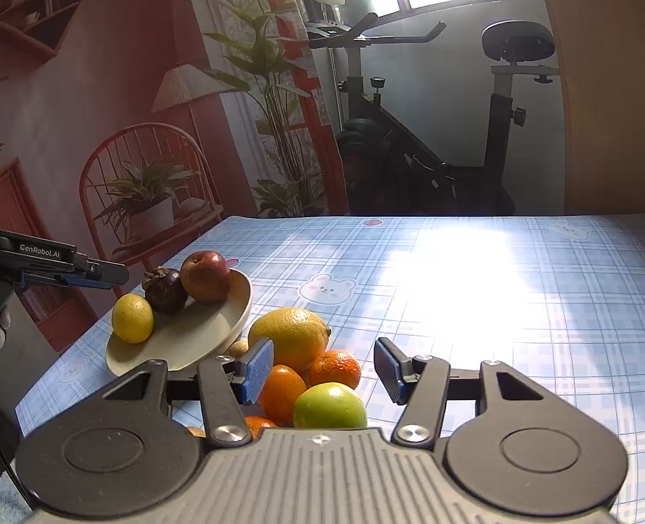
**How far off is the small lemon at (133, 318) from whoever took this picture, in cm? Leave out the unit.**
30.7

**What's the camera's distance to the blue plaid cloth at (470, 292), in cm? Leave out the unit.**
29.0

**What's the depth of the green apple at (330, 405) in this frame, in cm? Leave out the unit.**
16.8

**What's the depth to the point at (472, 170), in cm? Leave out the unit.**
88.1

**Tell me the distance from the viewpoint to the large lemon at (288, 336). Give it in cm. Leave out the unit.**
22.7

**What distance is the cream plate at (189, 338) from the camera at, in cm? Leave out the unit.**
31.7

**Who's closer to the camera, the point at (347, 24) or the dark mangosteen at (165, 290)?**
dark mangosteen at (165, 290)

